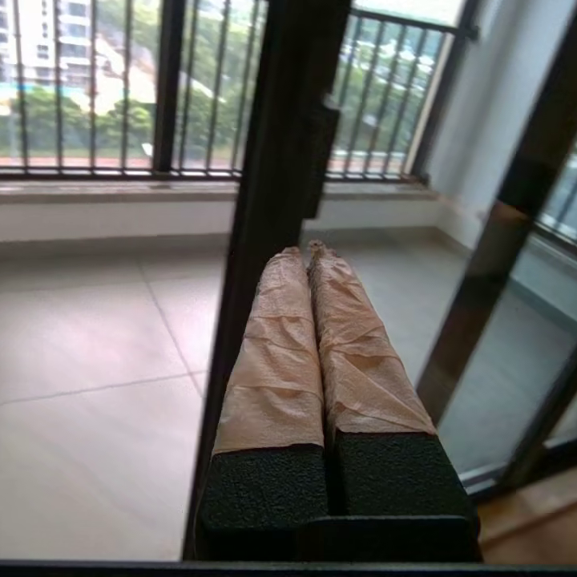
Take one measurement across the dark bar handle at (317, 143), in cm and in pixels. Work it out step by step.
Actual size ~ 12.8 cm
Endpoints: (302, 214), (328, 97)
Size in pixels = sqrt((328 - 302)**2 + (214 - 97)**2) = 120 px
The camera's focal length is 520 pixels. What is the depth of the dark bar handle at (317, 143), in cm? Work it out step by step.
Depth = focal length * actual size / size in pixels = 520 * 12.8 / 120 = 55.5 cm
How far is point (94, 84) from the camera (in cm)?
201.1
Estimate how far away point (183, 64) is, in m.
2.080
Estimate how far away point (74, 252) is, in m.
2.229
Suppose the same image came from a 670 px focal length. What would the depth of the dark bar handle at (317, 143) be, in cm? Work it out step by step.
Depth = focal length * actual size / size in pixels = 670 * 12.8 / 120 = 71.5 cm
